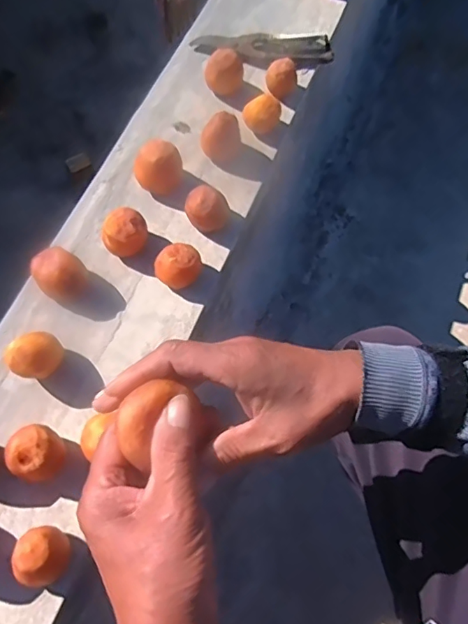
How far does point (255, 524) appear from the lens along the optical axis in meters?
0.77

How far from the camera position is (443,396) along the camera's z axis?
33.3cm

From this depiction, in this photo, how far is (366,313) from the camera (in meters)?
0.91

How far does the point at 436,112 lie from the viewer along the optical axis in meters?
1.10

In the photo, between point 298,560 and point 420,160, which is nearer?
point 298,560

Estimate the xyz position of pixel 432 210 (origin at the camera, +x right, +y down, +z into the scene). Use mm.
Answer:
(401, -205, 1002)

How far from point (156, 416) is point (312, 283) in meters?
0.65

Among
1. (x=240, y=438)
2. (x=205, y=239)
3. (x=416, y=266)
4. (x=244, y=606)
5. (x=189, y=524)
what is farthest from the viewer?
(x=416, y=266)

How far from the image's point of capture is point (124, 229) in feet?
1.75

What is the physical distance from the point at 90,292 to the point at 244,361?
273 mm

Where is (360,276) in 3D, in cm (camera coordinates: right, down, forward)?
(23.8, -6.8, 93.7)

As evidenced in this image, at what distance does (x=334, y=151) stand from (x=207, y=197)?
564 millimetres

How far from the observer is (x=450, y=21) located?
46.28 inches

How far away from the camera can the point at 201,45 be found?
68.8cm

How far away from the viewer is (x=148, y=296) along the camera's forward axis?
55.6cm

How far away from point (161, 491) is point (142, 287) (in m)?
0.31

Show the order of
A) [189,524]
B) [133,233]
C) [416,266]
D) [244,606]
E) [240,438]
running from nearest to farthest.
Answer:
[189,524]
[240,438]
[133,233]
[244,606]
[416,266]

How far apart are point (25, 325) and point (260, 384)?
325mm

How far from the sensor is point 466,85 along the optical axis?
3.739ft

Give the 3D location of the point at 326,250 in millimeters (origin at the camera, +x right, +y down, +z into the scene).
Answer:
(176, -118, 945)

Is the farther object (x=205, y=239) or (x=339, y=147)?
(x=339, y=147)

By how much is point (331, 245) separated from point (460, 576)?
630 mm

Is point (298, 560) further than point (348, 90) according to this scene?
No
